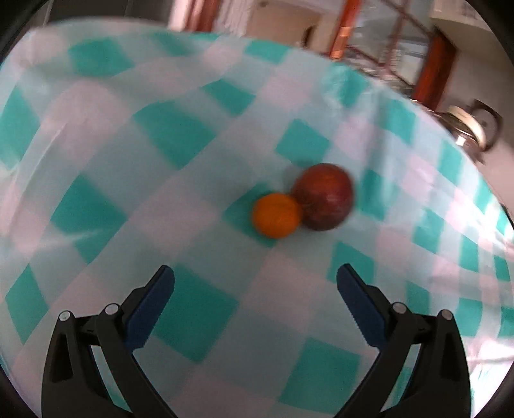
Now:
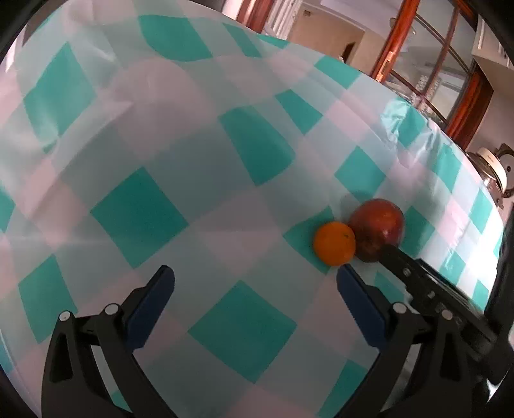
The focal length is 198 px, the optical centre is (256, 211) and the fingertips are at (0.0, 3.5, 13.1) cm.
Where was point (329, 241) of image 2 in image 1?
[269, 214]
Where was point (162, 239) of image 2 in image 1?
[108, 234]
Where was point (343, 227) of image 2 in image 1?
[283, 198]
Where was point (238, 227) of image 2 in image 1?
[173, 213]
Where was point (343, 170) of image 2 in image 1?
[282, 143]
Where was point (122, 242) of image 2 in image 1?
[78, 243]
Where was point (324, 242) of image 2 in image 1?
[264, 215]
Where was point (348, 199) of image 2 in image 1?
[290, 169]
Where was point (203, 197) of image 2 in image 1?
[135, 190]
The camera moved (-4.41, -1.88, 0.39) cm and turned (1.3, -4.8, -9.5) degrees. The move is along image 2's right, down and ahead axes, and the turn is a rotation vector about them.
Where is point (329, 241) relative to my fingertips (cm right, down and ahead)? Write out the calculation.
In image 1: (269, 214)
Lens distortion: too large to triangulate
Depth by eye ~ 17.1 cm
Right of the camera ~ 6.6 cm
Down from the camera ~ 2.8 cm
Offset = (right, down, depth) - fingertips = (6.6, 2.8, 17.1) - (0.0, 3.5, 13.1) = (6.6, -0.7, 4.0) cm
Would the fingertips close on that exact spot? no
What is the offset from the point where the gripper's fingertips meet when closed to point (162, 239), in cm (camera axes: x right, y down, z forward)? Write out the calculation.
In image 1: (108, 234)
Lens distortion: too large to triangulate
Depth by eye ~ 14.0 cm
Right of the camera ~ -7.3 cm
Down from the camera ~ 2.1 cm
Offset = (right, down, depth) - fingertips = (-7.3, 2.1, 14.0) - (0.0, 3.5, 13.1) = (-7.3, -1.4, 0.9) cm
Would the fingertips close on that exact spot? no
